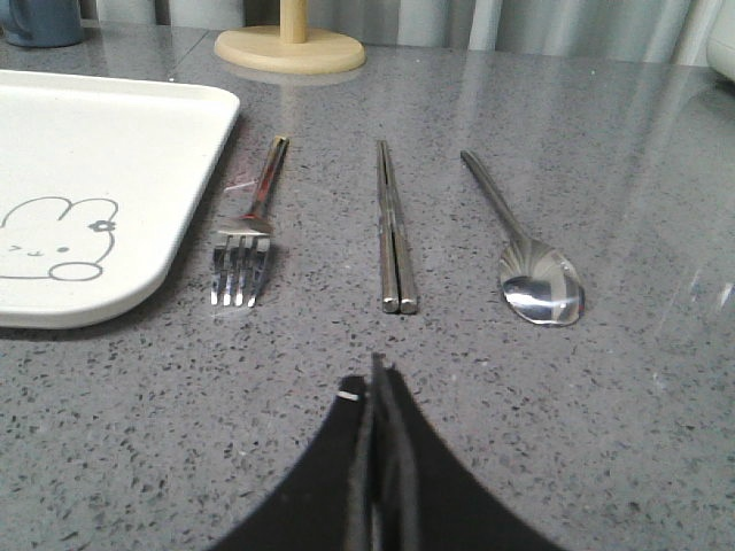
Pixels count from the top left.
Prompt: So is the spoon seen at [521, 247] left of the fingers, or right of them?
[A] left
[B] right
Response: [B]

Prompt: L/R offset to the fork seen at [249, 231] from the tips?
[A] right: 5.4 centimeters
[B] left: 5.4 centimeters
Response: [B]

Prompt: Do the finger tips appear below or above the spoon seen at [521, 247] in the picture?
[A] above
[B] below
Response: [B]

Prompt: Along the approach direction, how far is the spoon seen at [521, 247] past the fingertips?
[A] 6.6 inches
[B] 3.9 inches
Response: [A]

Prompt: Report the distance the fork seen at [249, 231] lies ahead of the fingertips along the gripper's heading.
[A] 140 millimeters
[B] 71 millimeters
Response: [A]

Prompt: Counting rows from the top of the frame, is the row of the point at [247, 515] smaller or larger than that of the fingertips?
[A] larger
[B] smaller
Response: [A]

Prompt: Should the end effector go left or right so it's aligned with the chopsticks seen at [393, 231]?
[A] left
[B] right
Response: [B]

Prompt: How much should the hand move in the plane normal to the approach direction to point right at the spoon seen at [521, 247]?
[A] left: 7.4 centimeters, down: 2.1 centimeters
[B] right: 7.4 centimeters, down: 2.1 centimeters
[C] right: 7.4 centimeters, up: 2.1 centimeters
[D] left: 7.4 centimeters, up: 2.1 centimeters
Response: [B]

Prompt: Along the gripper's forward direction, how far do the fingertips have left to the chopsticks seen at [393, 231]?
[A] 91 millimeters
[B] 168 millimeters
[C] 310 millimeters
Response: [B]

